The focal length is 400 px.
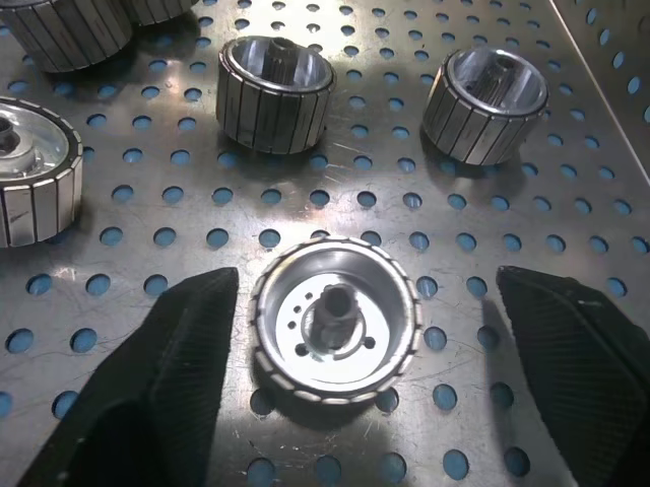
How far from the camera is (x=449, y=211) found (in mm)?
131

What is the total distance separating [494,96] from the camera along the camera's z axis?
0.455 feet

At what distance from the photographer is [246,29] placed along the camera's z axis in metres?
0.17

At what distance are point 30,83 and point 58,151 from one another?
5.6 cm

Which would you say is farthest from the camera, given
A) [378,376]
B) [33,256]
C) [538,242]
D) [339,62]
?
[339,62]

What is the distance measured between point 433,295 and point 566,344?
4.2 cm

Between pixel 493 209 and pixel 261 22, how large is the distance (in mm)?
125

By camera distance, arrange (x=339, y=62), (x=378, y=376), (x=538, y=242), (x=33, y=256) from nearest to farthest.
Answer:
1. (x=378, y=376)
2. (x=33, y=256)
3. (x=538, y=242)
4. (x=339, y=62)

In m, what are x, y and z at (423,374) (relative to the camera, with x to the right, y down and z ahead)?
(0.025, 0.033, 0.102)

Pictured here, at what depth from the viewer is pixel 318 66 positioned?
129 mm

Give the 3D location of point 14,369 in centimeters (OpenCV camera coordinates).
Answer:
(-7.3, 2.9, 9.1)

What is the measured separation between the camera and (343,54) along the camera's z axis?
6.51 inches

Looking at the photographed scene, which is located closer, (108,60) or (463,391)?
(463,391)

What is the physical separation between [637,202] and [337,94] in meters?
0.12

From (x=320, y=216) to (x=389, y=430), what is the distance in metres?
0.06

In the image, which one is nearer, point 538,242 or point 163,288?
point 163,288

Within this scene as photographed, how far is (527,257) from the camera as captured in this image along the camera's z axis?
12.4 centimetres

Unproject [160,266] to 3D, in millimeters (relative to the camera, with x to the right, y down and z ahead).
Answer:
(-45, 6, 110)

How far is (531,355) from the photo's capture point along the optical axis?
0.09m

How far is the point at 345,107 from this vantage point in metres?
0.15

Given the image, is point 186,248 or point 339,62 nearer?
point 186,248

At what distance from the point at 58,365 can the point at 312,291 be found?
0.208 ft

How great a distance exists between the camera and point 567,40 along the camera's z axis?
0.623ft
